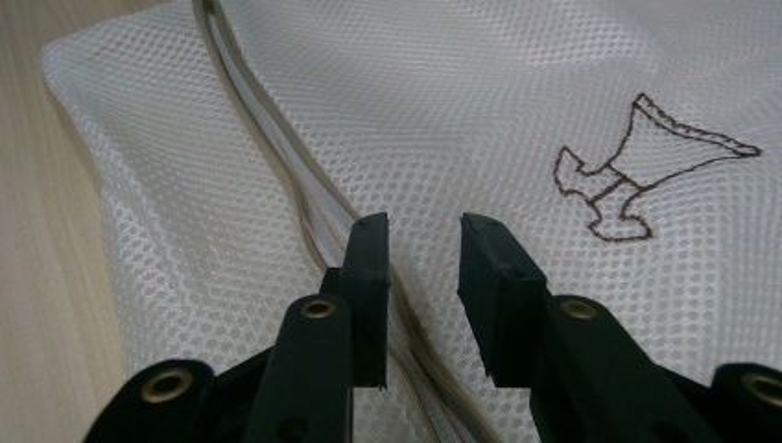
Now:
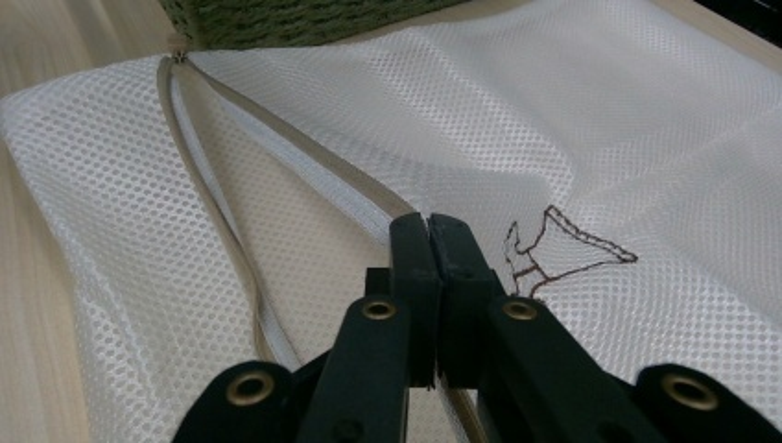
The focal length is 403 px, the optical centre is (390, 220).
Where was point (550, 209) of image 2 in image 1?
[640, 99]
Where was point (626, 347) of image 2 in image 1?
[759, 254]
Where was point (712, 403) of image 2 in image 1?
on the gripper
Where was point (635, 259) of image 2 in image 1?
[758, 152]
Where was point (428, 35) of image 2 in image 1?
out of view
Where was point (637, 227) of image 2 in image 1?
[757, 116]
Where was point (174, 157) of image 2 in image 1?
[195, 41]
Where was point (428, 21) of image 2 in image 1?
out of view
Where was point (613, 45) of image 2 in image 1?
out of view
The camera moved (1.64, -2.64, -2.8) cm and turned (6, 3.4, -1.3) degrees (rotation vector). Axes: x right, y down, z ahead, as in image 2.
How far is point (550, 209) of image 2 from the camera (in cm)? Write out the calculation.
In image 1: (640, 99)
Lens distortion: small
With the camera's turn undone = (640, 99) rotated by (-6, -3.4, 1.3) degrees = (605, 152)
Shift in y = 152 - 209 = -57 px
Pixels from centre = 152 - 220 = -68 px
Depth = (focal length × move down - pixels from centre × move ahead) / shift = (403 × (-2.64) - (-68) × (-2.8)) / (-57) = (-1063.92 - 190.4) / (-57) = -1254.32 / (-57) = 22.0 cm
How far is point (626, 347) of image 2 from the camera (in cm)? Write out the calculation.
In image 1: (759, 254)
Lens distortion: small
With the camera's turn undone = (759, 254) rotated by (-6, -3.4, 1.3) degrees = (721, 302)
Shift in x = 721 - 626 = 95 px
Pixels from centre = 721 - 390 = 331 px
Depth = (focal length × move right - pixels from centre × move ahead) / shift = (403 × 1.64 - 331 × (-2.8)) / 95 = (660.92 - (-926.8)) / 95 = 1587.72 / 95 = 16.7 cm
